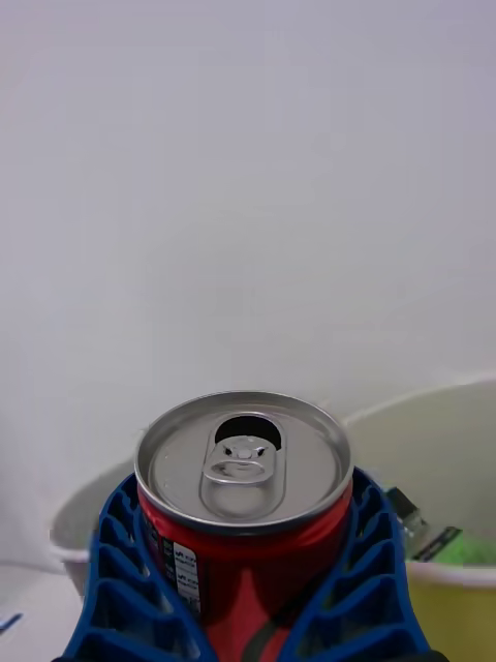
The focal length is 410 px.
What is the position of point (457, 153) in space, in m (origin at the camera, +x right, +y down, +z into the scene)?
(0.136, -0.115, 0.259)

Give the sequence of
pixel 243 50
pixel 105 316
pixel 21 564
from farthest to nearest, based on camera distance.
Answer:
pixel 21 564 > pixel 105 316 > pixel 243 50

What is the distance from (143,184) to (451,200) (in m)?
0.28

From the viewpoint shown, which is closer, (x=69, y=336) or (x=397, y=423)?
(x=397, y=423)

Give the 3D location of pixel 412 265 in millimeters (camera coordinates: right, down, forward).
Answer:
(120, -48, 291)

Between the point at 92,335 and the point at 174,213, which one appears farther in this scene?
the point at 92,335

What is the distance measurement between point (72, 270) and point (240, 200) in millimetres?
254

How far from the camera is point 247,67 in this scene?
31.3cm

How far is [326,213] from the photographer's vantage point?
1.020ft

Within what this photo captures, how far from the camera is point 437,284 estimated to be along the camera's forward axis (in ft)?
0.94

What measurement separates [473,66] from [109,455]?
544 mm

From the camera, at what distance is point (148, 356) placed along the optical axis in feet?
1.47

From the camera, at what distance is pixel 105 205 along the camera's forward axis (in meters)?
0.44

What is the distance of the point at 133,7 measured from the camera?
1.176 feet

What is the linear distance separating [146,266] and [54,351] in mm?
213

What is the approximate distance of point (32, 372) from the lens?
57.0cm

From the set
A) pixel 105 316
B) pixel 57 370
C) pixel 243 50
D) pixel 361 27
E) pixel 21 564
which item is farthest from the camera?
pixel 21 564

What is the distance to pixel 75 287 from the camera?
493 mm

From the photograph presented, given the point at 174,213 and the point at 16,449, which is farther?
the point at 16,449

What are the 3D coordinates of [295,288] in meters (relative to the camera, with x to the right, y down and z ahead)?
(0.041, -0.037, 0.341)

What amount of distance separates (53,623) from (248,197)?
0.66m

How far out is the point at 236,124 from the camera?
329 mm
